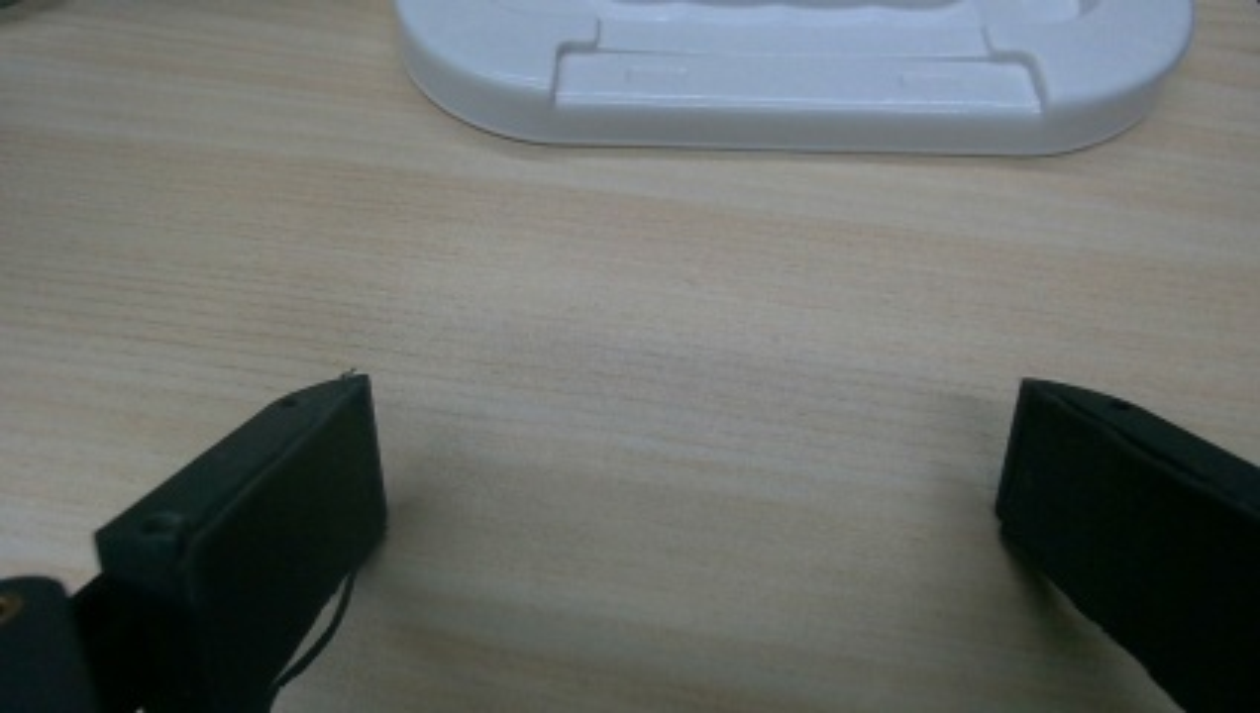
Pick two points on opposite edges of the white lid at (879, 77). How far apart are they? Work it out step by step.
Physical span ≈ 14.7 cm
Endpoints: (414, 77), (1160, 77)
Apparent span = 1160 - 414 = 746 px
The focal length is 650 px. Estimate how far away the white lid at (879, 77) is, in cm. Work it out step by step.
Distance from the camera = focal length × physical span / apparent span = 650 × 14.7 / 746 = 12.8 cm
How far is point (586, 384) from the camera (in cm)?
10.7
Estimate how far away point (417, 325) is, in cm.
11.2
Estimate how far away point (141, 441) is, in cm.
10.2
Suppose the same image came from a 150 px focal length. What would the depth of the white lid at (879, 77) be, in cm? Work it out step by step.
Distance from the camera = focal length × physical span / apparent span = 150 × 14.7 / 746 = 3.0 cm
